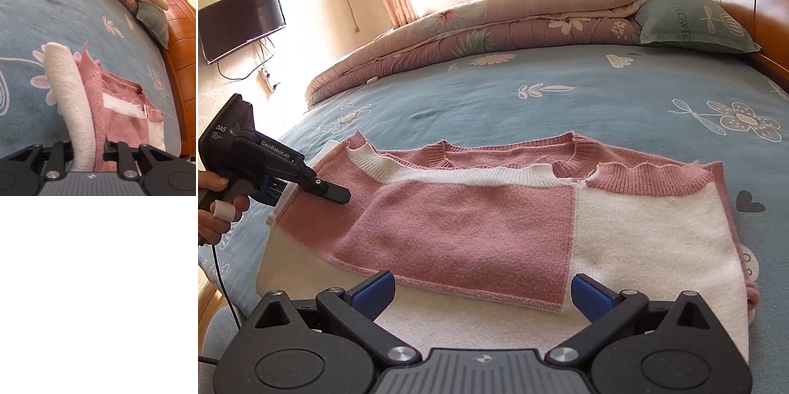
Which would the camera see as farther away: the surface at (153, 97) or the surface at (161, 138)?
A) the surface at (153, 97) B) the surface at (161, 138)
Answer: A)
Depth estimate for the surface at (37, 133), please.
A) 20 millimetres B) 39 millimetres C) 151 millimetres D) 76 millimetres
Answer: C)
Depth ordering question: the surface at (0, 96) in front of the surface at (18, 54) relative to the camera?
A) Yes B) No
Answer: A)
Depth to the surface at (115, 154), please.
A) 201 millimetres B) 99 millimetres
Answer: B)
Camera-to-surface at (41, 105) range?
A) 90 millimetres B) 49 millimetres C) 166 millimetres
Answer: C)
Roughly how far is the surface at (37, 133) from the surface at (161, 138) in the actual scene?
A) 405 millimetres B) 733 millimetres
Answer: A)
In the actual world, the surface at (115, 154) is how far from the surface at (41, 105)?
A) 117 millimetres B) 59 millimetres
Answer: A)
